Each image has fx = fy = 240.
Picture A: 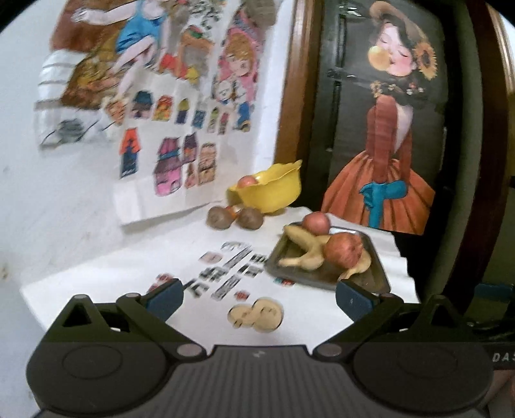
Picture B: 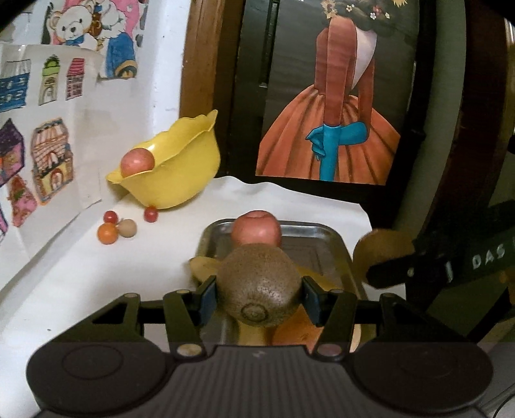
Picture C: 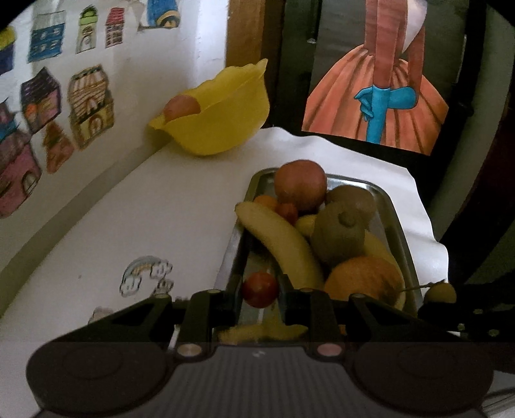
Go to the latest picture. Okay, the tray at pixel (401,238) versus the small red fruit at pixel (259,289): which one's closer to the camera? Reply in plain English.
The small red fruit, it seems.
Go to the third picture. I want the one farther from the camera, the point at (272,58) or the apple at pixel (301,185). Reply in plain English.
The point at (272,58), by depth.
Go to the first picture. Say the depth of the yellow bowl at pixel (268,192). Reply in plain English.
Depth: 600 millimetres.
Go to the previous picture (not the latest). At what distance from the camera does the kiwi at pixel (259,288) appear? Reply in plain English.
It's about 124 millimetres away.
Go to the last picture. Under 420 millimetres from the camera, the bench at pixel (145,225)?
Yes
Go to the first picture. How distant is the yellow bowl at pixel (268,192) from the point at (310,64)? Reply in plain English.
It comes to 561 millimetres.
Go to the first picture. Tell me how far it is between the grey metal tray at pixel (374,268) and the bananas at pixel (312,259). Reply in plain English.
Straight line: 127 millimetres.
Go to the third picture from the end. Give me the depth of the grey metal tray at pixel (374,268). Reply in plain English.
Depth: 392 millimetres.
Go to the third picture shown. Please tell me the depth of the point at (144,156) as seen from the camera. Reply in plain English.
It's 371 millimetres away.
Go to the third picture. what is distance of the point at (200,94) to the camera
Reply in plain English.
413 millimetres, roughly.
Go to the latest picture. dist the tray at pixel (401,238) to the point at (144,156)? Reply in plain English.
It comes to 412 millimetres.
